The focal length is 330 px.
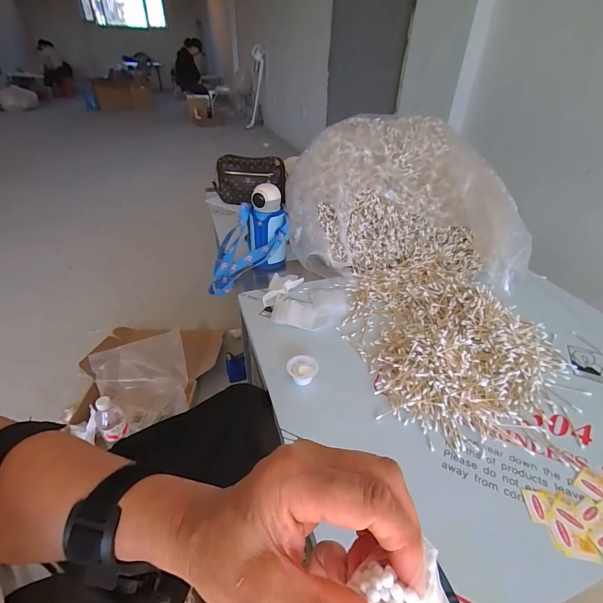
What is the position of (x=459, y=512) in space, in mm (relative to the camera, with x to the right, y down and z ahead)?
(201, 270, 425)

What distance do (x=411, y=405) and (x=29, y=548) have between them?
476mm

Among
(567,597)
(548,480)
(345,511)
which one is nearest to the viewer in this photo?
(345,511)

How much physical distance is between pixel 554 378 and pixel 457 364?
0.19 m

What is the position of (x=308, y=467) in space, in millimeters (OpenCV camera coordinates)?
(3, 77, 155)

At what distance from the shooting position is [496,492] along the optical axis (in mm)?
443

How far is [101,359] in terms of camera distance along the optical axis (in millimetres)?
1045

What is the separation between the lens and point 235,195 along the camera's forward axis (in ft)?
4.09

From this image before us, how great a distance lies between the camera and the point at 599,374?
0.61 m

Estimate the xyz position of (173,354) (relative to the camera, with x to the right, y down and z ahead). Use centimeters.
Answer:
(-42.8, 17.7, 111.1)

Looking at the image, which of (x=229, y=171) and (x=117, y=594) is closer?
(x=117, y=594)

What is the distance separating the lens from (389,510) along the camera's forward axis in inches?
5.77

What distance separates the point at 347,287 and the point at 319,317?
13.2 centimetres

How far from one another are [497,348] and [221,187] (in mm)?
1054

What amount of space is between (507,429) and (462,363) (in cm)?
11.7

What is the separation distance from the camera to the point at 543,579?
1.213ft

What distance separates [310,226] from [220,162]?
53.3 cm

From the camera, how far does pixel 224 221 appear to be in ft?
3.96

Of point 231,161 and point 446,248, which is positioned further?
point 231,161

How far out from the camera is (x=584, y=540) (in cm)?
39.8

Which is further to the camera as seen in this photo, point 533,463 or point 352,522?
point 533,463

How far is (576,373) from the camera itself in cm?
60.6

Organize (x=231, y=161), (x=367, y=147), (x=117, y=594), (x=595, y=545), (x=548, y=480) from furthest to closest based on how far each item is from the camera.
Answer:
1. (x=231, y=161)
2. (x=367, y=147)
3. (x=548, y=480)
4. (x=595, y=545)
5. (x=117, y=594)
